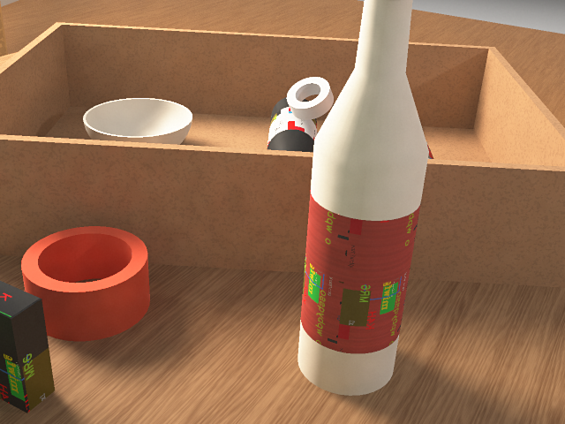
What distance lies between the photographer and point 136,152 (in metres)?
0.607

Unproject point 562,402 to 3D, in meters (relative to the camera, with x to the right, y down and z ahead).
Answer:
(0.211, 0.143, 0.525)

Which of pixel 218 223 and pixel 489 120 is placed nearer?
pixel 218 223

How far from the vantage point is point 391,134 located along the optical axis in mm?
430

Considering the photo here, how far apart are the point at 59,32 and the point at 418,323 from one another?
2.081ft

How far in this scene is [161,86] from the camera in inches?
38.74

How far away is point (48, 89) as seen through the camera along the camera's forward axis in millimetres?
908

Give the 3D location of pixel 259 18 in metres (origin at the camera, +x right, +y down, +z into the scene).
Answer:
(-0.145, -1.243, 4.496)

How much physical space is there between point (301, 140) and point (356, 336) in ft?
1.118

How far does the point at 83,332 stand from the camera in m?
0.555

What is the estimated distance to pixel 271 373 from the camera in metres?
0.538

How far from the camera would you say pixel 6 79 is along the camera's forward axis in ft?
2.539

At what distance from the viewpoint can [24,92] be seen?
0.827m

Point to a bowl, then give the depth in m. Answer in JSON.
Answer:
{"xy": [139, 121], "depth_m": 0.915}

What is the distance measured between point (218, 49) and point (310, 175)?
40.9 cm

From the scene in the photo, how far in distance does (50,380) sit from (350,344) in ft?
0.712

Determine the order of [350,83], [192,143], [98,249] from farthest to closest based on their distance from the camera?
[192,143]
[98,249]
[350,83]

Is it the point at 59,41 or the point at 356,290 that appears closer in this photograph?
the point at 356,290
